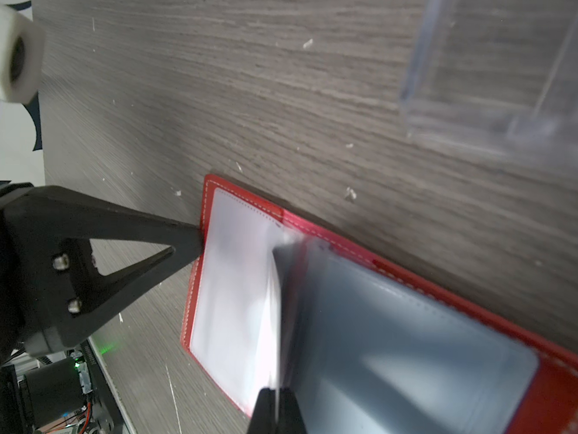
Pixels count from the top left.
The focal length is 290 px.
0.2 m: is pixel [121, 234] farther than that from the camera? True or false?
false
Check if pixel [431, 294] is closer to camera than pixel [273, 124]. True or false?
true
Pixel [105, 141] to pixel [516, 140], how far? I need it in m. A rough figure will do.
0.29
